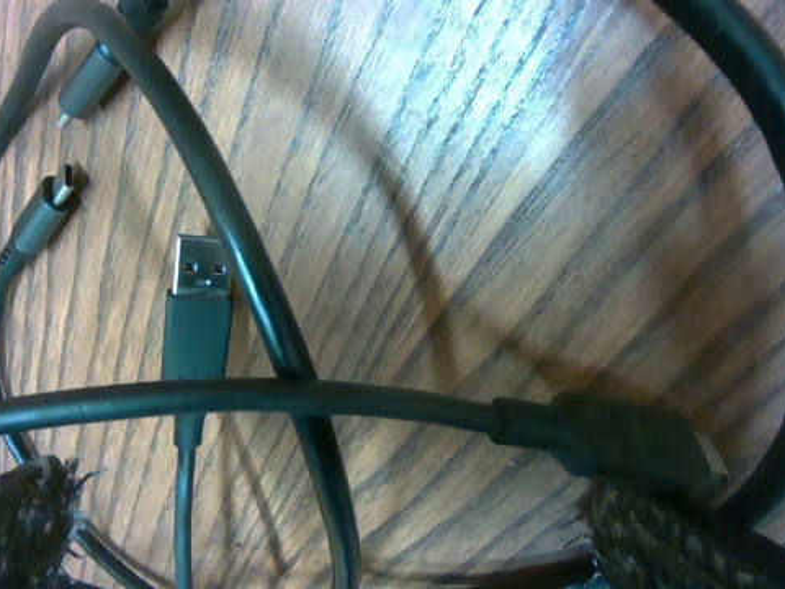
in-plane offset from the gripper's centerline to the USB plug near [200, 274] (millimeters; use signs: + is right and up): (-31, 26)
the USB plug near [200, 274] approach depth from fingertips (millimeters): 35
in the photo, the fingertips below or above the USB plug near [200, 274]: below
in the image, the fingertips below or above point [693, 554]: above
